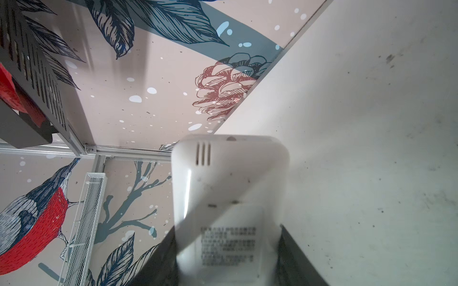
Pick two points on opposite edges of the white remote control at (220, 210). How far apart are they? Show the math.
Real span: about 5.0 cm
Endpoints: (173, 210), (279, 210)
Span in pixels = 279 - 173 = 106 px
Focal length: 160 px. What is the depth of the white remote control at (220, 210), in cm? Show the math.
Distance from the camera = focal length * real span / span in pixels = 160 * 5.0 / 106 = 7.5 cm
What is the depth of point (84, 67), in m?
0.340
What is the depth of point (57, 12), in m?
0.251
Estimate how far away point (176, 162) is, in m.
0.070
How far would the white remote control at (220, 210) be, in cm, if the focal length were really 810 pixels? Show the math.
Distance from the camera = focal length * real span / span in pixels = 810 * 5.0 / 106 = 38.2 cm
